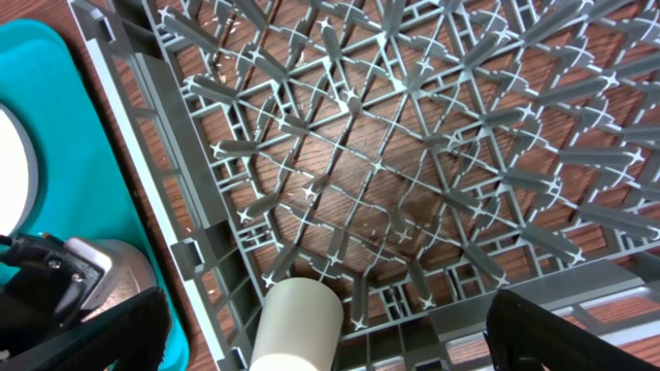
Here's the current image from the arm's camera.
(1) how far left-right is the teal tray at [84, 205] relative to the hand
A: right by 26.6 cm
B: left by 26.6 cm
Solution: B
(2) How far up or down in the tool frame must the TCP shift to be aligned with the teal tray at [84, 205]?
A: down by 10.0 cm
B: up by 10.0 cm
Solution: A
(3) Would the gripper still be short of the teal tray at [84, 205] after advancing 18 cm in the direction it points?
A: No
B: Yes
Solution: B
